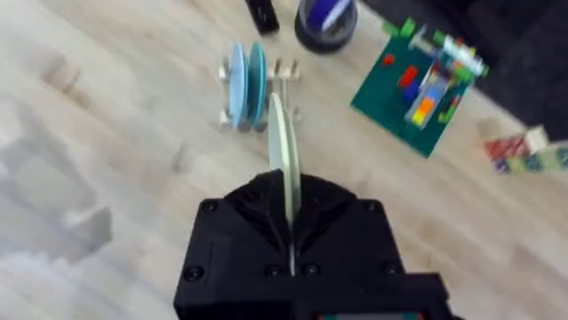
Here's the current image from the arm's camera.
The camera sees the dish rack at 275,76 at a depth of 51.0 centimetres.
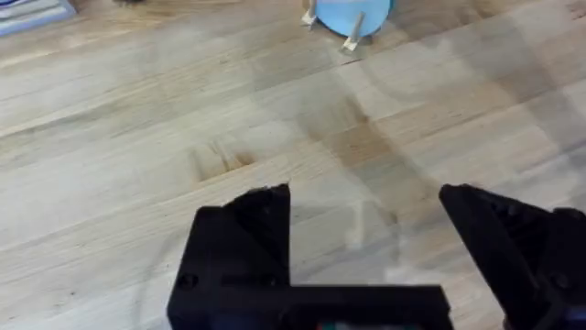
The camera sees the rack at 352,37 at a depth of 44.9 centimetres.
